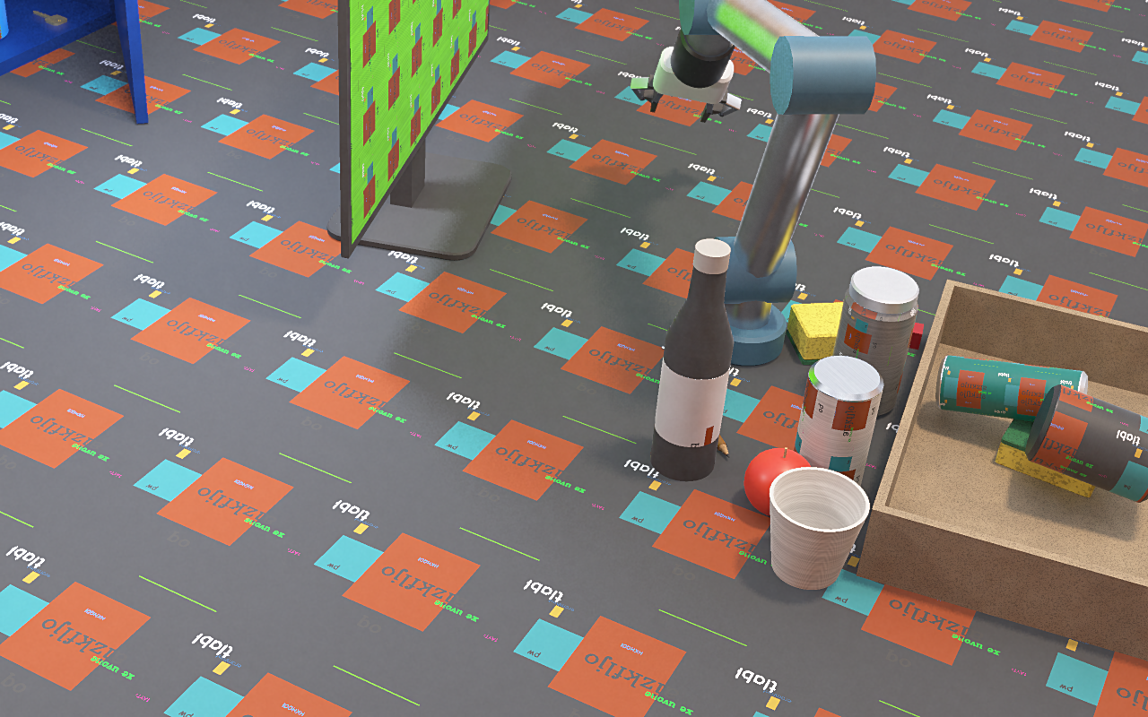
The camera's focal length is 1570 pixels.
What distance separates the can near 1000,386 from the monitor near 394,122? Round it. 0.7 m
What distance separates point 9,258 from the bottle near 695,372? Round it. 0.8 m
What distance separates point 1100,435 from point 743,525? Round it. 0.3 m
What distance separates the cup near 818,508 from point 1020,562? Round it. 0.2 m
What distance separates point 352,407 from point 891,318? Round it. 0.5 m
